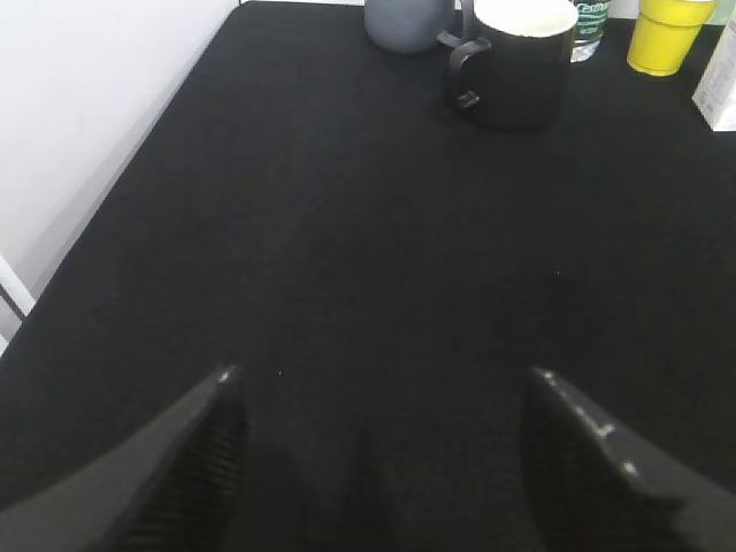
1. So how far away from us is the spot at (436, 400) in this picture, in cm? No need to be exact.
about 31cm
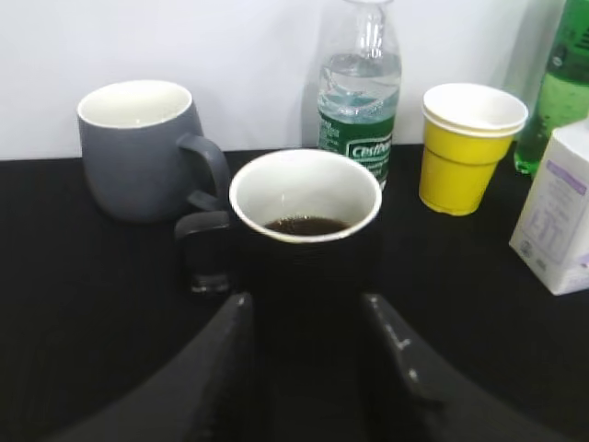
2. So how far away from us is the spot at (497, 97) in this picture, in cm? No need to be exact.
about 34cm
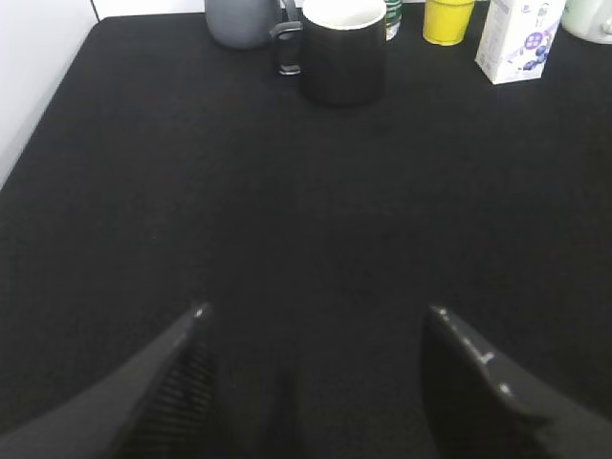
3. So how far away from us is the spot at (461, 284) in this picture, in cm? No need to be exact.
about 33cm
